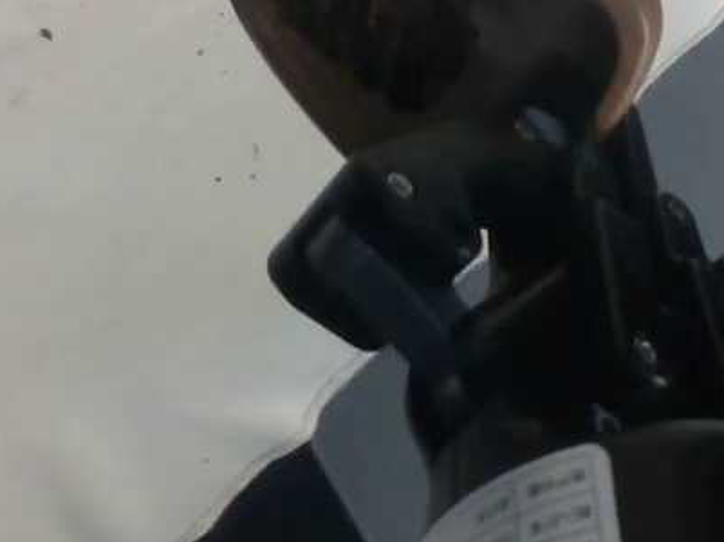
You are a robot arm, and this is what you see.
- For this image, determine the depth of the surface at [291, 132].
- 54 cm
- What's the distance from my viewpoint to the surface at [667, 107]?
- 125 cm
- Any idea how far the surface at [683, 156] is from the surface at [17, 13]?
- 99 cm
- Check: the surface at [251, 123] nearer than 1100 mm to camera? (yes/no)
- yes
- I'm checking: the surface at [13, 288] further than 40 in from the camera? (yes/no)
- no
